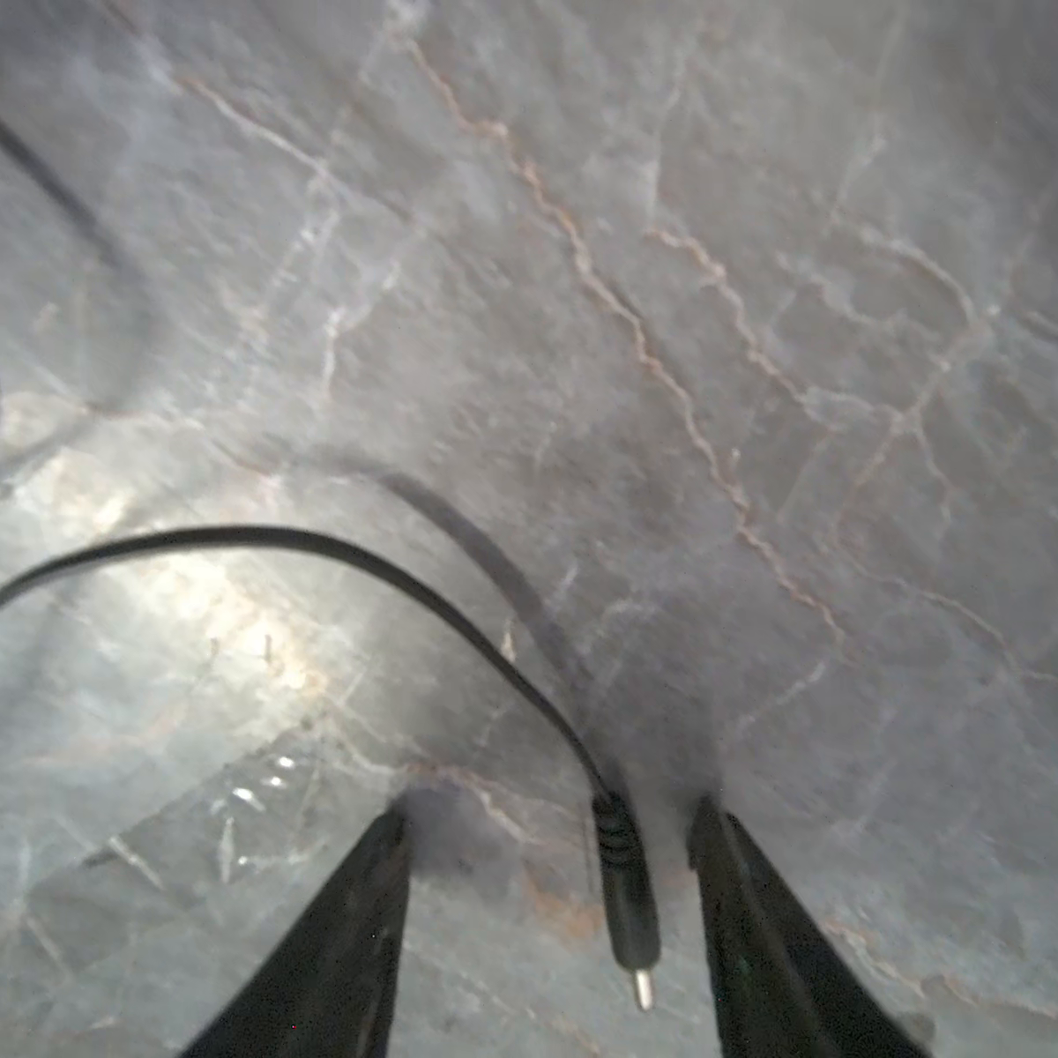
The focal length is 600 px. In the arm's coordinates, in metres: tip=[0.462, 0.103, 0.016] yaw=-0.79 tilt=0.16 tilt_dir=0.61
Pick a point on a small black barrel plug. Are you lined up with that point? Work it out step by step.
Small black barrel plug: pixel (628, 906)
Spot straight below the gripper: (545, 835)
Error right in the image ≈ 0.013 m
Error up in the image ≈ -0.007 m
Image right, in the arm's axes = (cos(yaw), sin(yaw)) = (cos(-0.79), sin(-0.79)) = (0.704, -0.710)
Image up, in the arm's axes = (-sin(yaw), cos(yaw)) = (0.710, 0.704)
Move = error right · image right + error up · image up = 0.013 · (0.704, -0.710) + (-0.007) · (0.710, 0.704) = (0.004, -0.014) m
Target = tip + move = (0.462, 0.103) + (0.004, -0.014) = (0.466, 0.089) m
Length of the move = √(0.004² + (-0.014)²) = 0.015 m
Lined up (within 0.02 m)? 0.015 < 0.02, so yes
